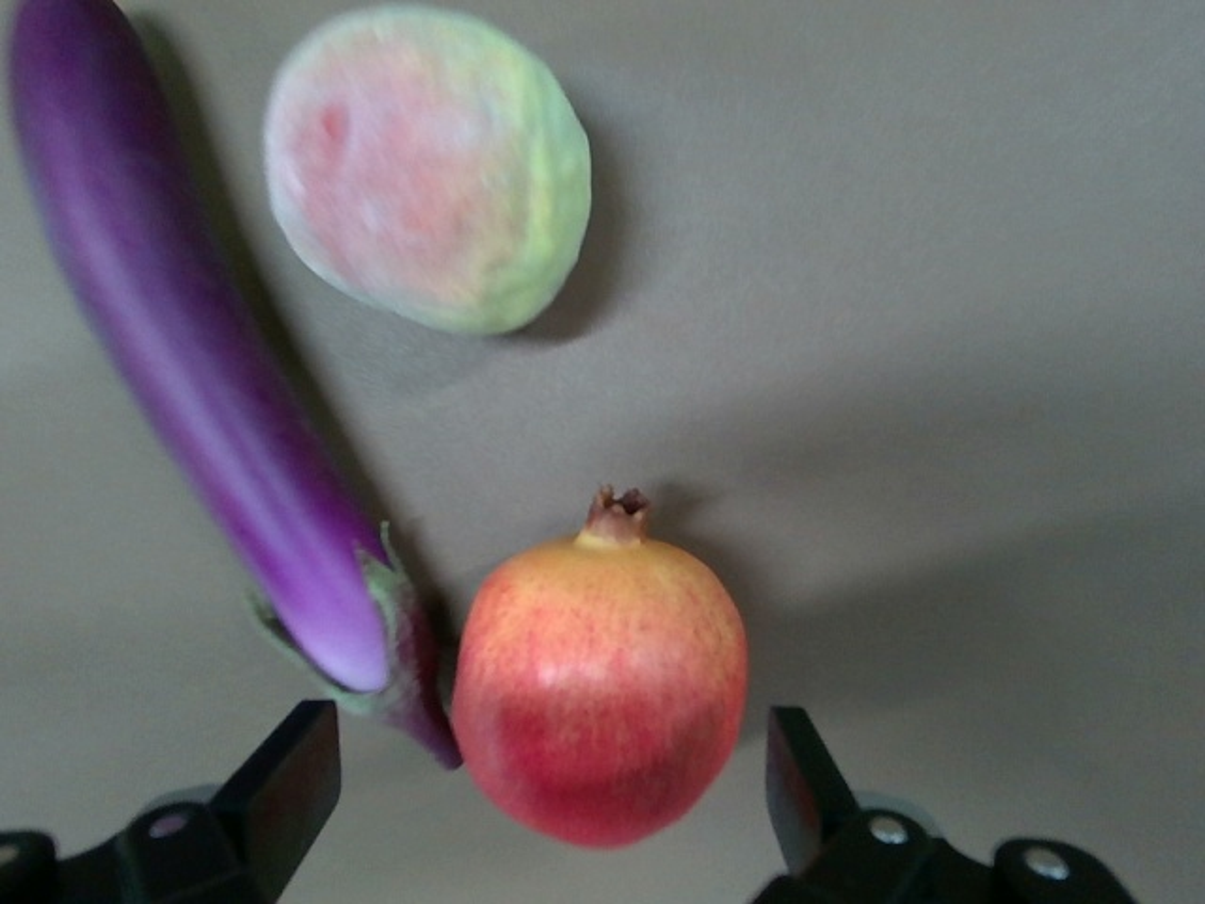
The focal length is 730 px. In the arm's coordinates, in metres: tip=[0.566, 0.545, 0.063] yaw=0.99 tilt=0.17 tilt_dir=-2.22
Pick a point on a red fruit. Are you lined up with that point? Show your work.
Red fruit: pixel (601, 686)
Spot straight below the gripper: (559, 720)
Error right in the picture ≈ 0.010 m
Error up in the picture ≈ 0.010 m
Picture right, in the arm's axes = (cos(yaw), sin(yaw)) = (cos(0.99), sin(0.99)) = (0.549, 0.836)
Picture up, in the arm's axes = (-sin(yaw), cos(yaw)) = (-0.836, 0.549)
Move = error right · picture right + error up · picture up = 0.010 · (0.549, 0.836) + 0.010 · (-0.836, 0.549) = (-0.003, 0.014) m
Target = tip + move = (0.566, 0.545) + (-0.003, 0.014) = (0.563, 0.559) m
Distance to move = √((-0.003)² + 0.014²) = 0.014 m
Lined up (within 0.02 m)? 0.014 < 0.02, so yes
